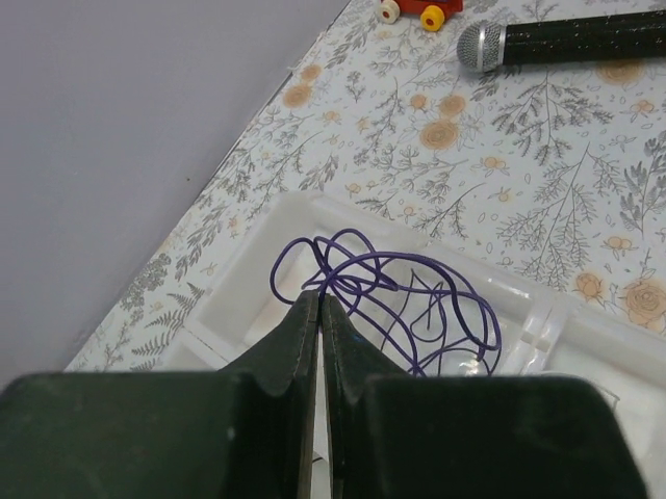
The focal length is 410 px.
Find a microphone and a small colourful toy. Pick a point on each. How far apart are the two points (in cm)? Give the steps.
Microphone: pixel (489, 46), depth ~ 41.3 cm
Small colourful toy: pixel (435, 16), depth ~ 48.5 cm
Gap across the image ~ 8.1 cm
Depth gap = 48.5 - 41.3 = 7.2 cm
Straight-line distance = sqrt(gap across the image**2 + depth gap**2) = sqrt(8.1**2 + 7.2**2) = 10.8 cm
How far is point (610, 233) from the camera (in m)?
0.34
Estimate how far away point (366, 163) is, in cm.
45.2
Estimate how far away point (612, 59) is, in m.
0.40
